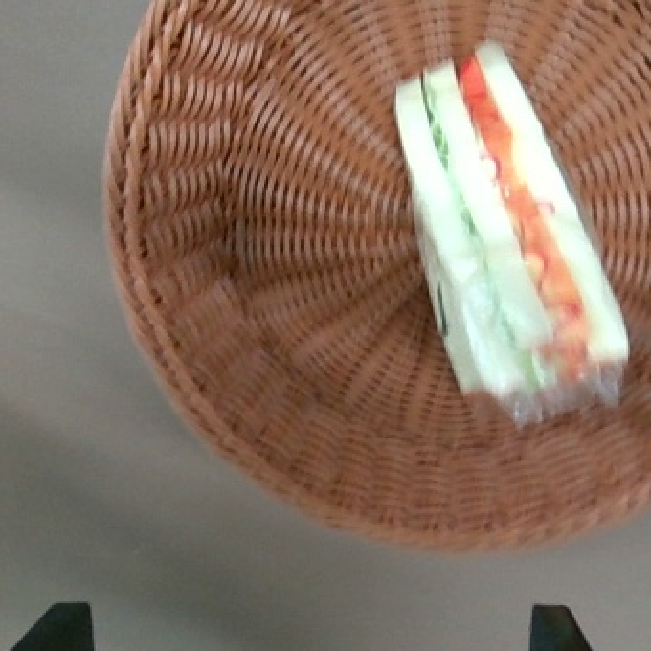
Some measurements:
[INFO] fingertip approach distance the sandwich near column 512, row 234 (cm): 10.2
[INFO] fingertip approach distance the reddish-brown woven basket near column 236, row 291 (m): 0.201
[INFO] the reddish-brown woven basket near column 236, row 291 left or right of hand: left
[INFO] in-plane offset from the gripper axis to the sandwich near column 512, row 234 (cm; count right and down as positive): [6.0, -8.5]
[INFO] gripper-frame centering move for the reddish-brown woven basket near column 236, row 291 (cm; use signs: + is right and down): [-5.1, -6.1]
